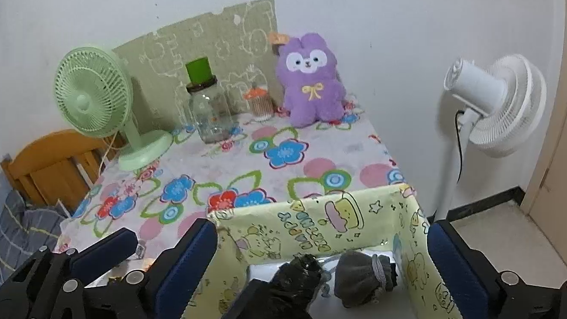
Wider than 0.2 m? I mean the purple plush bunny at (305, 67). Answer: nope
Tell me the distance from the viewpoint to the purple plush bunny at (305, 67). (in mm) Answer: approximately 544 mm
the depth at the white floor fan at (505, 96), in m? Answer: approximately 0.525 m
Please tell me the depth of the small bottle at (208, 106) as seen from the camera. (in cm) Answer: approximately 51.8 cm
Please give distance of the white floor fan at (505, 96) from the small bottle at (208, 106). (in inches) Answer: approximately 27.3 in
